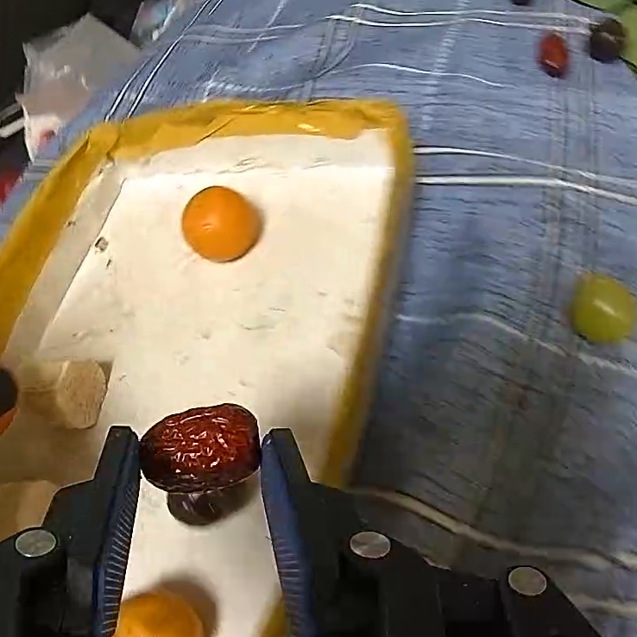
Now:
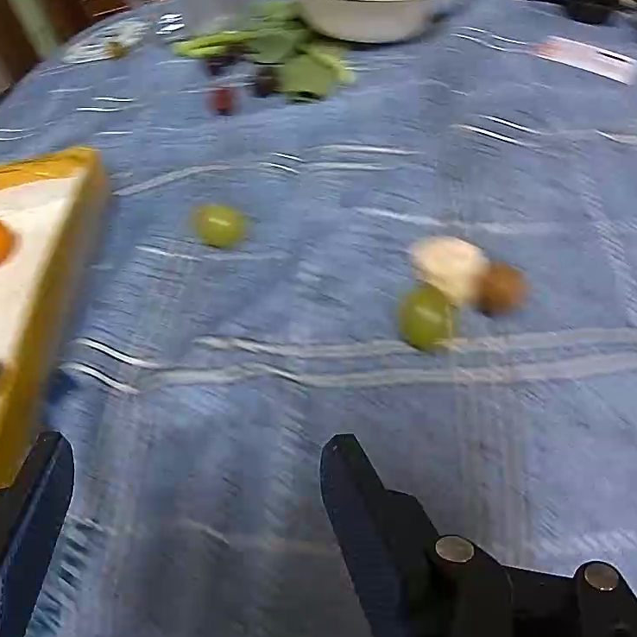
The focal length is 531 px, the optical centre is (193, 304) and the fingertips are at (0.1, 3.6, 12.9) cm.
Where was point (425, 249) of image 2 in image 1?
out of view
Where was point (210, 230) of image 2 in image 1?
[593, 320]
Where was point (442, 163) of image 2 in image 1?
out of view
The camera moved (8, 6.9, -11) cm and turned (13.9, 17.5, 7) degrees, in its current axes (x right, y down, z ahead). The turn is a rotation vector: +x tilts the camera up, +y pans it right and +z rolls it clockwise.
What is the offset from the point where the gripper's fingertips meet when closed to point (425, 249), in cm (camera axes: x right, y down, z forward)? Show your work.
Same point in image 1: out of view, so can't triangulate
Estimated depth ~ 22.0 cm
Right of the camera ~ 10.4 cm
Down from the camera ~ -2.5 cm
From the fingertips = (right, down, depth) - fingertips = (10.4, -2.5, 22.0) - (0.1, 3.6, 12.9) = (10.3, -6.1, 9.1) cm
Between the fingers? no
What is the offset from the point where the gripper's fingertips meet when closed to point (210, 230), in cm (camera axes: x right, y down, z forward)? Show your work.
Same point in image 1: (593, 320)
Lens distortion: too large to triangulate
Estimated depth ~ 28.1 cm
Right of the camera = (x - centre x) * depth / focal length = (210 - 193) * 28.1 / 531 = 0.9 cm
Down from the camera = (y - centre y) * depth / focal length = (230 - 304) * 28.1 / 531 = -3.9 cm
From the fingertips = (right, down, depth) - fingertips = (0.9, -3.9, 28.1) - (0.1, 3.6, 12.9) = (0.8, -7.5, 15.2) cm
Between the fingers? no
